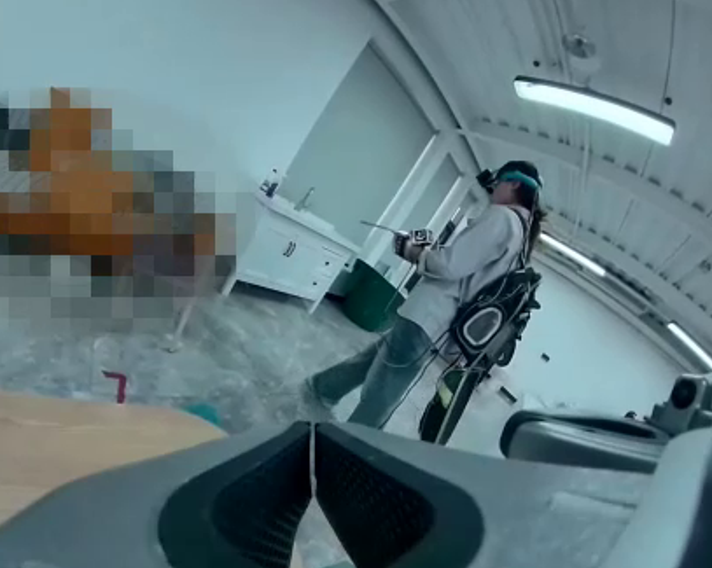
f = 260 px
The distance from the camera to the spot at x=425, y=135 is 3.0 m.
The distance between the lens and the spot at x=203, y=62 is 1.2 m.
In terms of distance to the camera, between the spot at x=425, y=346 and the spot at x=322, y=299 the larger belongs to the spot at x=322, y=299.
The z-distance from the camera to the spot at x=247, y=297 is 2.0 m.
